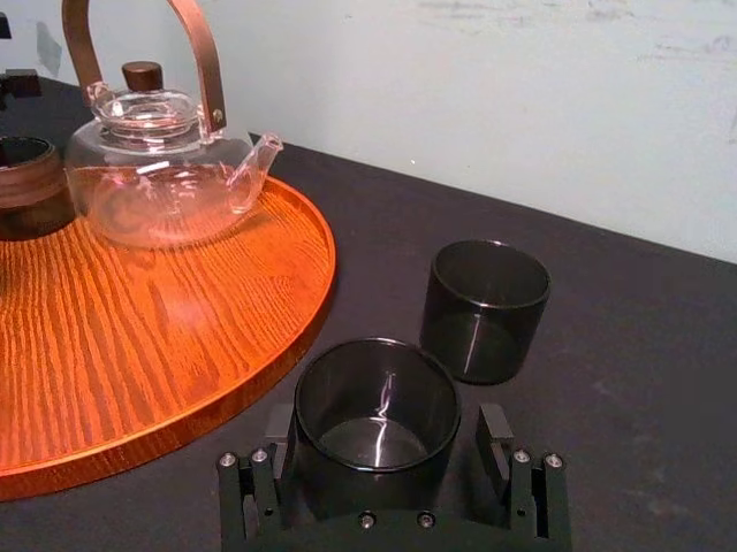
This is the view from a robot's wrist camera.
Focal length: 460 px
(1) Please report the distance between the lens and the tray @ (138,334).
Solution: 11.0 in
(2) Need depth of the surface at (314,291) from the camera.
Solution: 12.6 in
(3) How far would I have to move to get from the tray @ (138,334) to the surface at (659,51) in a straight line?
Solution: 16.6 in
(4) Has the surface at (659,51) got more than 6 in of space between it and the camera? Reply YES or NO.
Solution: YES
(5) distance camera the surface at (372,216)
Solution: 16.4 in
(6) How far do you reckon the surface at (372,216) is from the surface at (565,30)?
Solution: 8.6 in
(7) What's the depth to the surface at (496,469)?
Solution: 6.0 in
